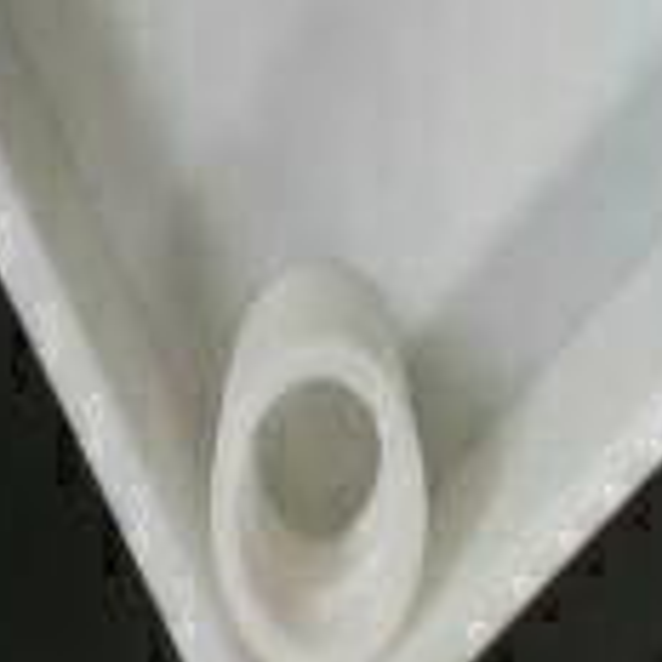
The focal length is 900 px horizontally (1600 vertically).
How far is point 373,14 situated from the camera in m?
0.152

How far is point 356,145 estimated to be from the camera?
0.510 ft

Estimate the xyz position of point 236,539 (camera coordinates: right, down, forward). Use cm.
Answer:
(-1.4, 1.8, 13.6)

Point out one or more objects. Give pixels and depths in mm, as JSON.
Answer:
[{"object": "panel", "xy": [505, 88], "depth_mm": 155}]

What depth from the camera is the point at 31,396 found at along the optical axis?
16.1 centimetres

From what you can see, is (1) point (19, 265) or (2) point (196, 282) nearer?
(1) point (19, 265)

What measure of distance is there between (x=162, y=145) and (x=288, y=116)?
2.2 centimetres

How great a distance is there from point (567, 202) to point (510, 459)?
27 millimetres

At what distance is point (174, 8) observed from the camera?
0.494 feet

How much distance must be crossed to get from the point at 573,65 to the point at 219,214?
61 mm

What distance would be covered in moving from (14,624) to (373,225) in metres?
0.080

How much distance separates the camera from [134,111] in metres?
0.153

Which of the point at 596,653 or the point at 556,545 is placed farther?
the point at 596,653

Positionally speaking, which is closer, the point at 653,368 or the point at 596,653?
the point at 653,368

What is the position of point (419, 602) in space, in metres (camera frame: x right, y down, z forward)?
(0.014, 0.025, 0.145)

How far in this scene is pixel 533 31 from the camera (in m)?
0.154

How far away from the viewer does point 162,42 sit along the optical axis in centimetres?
15.1

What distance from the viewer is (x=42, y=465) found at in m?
0.163
